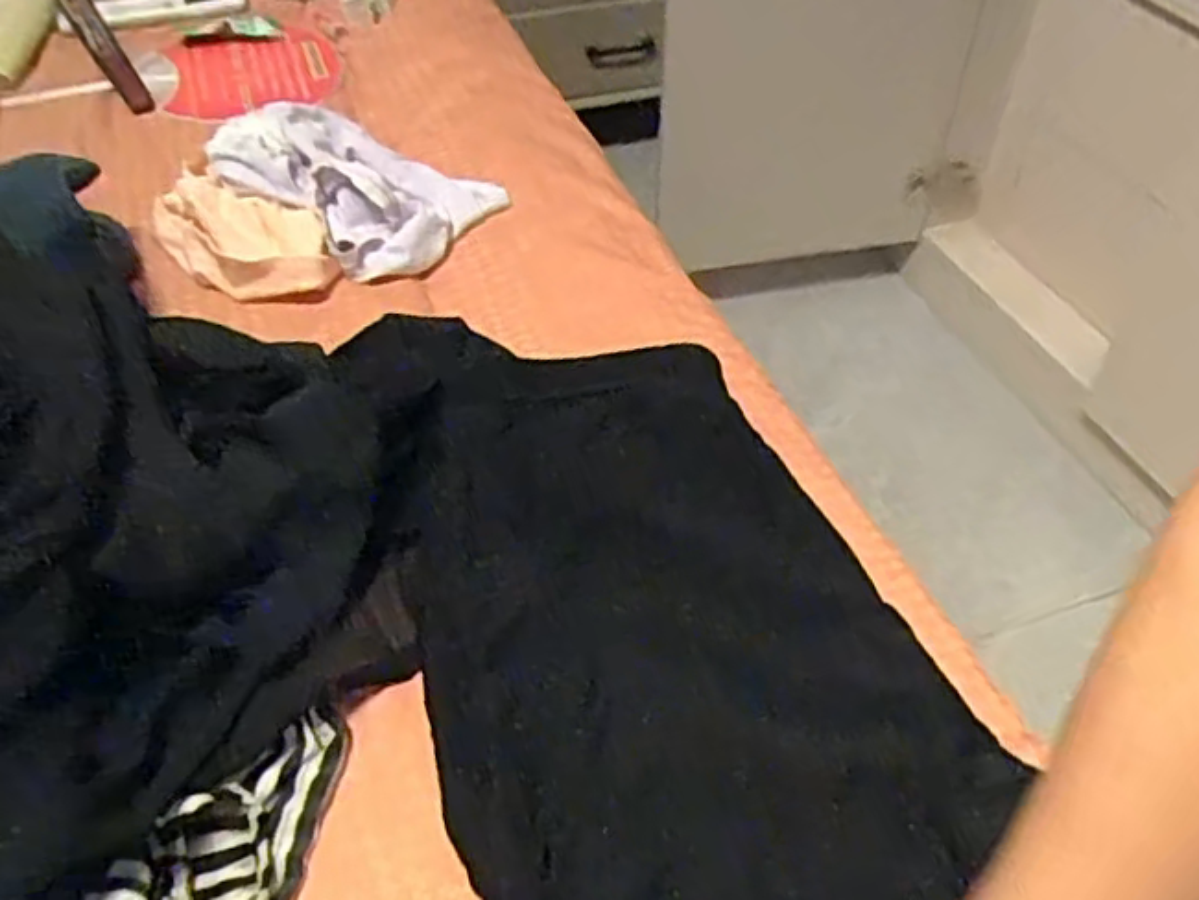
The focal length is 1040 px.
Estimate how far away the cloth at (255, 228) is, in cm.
81.8
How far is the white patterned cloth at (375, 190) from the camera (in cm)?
84.3
